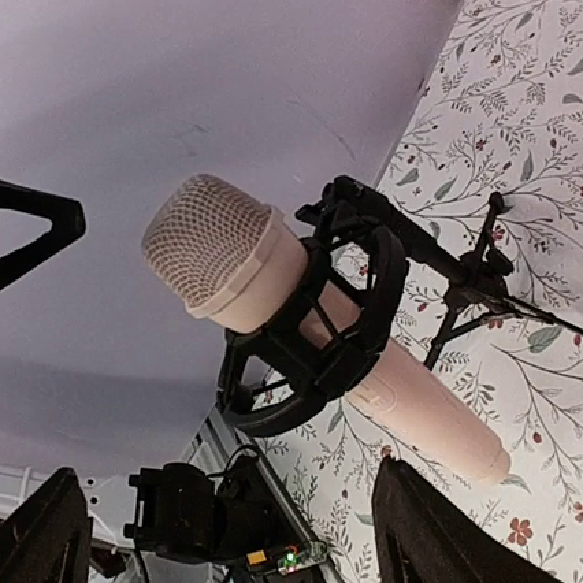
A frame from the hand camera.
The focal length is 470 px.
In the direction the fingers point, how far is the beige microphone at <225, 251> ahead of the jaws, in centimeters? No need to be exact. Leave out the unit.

8

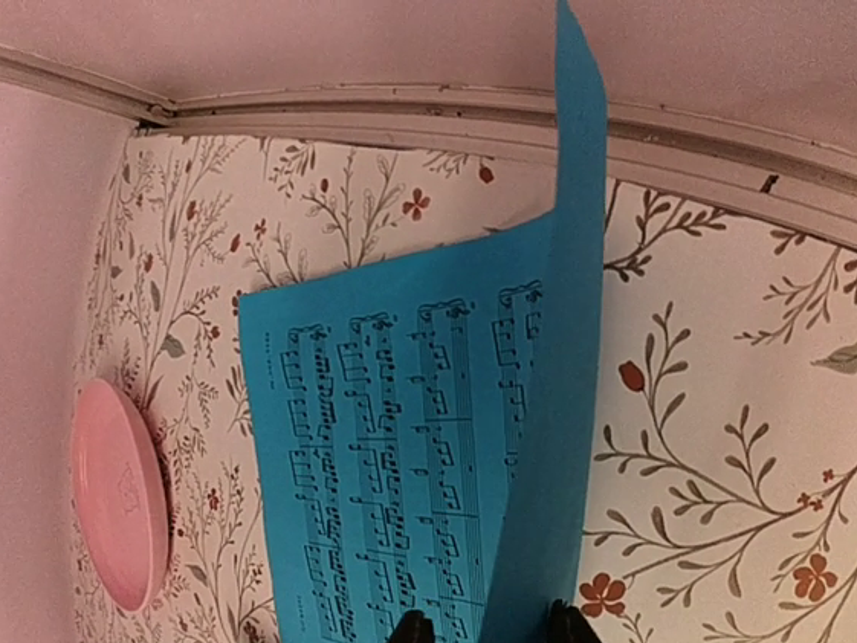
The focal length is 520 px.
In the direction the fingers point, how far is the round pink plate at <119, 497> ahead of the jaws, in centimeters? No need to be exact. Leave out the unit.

22

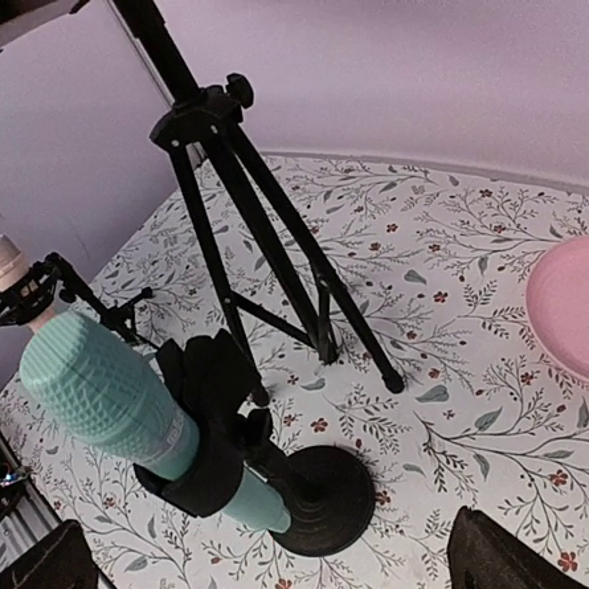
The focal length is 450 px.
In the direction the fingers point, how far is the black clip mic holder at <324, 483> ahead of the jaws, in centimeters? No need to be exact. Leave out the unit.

23

